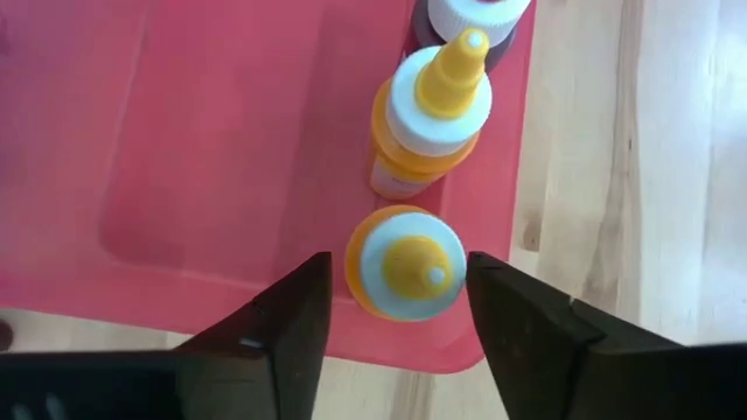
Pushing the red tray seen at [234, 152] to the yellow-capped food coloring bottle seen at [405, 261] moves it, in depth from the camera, closer
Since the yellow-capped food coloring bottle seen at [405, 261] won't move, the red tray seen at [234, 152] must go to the right in the image to meet it.
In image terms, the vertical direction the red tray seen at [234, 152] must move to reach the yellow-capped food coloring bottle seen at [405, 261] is down.
